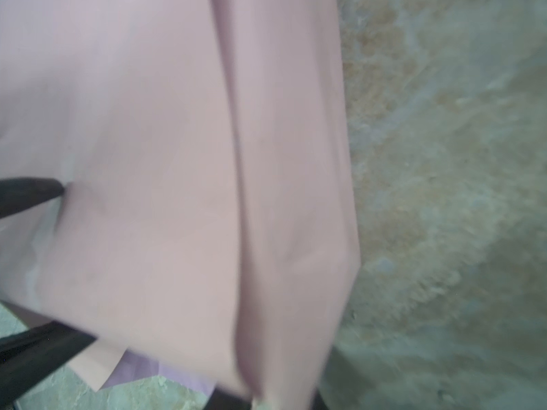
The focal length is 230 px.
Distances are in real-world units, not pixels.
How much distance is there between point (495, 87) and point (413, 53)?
3.0 centimetres

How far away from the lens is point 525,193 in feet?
0.235

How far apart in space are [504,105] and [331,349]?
101 mm

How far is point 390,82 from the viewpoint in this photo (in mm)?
94

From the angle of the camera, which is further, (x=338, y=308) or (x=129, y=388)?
(x=129, y=388)

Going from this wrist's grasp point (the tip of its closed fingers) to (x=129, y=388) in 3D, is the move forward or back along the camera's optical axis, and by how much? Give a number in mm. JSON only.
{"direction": "forward", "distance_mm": 71}

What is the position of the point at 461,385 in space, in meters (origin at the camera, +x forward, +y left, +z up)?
(0.074, -0.060, -0.053)

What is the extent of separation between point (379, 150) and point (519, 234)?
4.9 centimetres

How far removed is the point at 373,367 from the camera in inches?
3.42

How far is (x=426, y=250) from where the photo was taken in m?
0.083

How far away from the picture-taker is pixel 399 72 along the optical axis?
93 millimetres

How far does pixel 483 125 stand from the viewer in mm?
78

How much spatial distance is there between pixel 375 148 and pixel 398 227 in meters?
0.030

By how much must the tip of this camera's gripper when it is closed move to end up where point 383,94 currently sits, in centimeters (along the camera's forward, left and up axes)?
(0.0, -4.7, 9.3)

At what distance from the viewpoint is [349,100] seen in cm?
10.2

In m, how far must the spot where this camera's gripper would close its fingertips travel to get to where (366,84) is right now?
0.107

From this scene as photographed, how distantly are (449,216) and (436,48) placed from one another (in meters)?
0.059

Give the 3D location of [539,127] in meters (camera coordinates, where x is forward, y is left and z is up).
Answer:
(0.071, -0.081, 0.022)

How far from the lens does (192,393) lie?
0.133 m

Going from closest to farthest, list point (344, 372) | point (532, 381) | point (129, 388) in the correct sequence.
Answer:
point (532, 381) < point (344, 372) < point (129, 388)

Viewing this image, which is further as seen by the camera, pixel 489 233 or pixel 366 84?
pixel 366 84

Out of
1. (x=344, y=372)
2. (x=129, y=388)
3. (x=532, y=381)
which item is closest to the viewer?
(x=532, y=381)

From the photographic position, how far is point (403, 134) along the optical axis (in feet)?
0.295

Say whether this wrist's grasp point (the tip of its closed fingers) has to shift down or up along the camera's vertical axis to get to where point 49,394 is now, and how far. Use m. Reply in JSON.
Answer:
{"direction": "down", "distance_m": 0.140}

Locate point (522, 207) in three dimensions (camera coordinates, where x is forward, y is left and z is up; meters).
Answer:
(0.072, -0.076, -0.001)

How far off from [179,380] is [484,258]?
6.48 inches
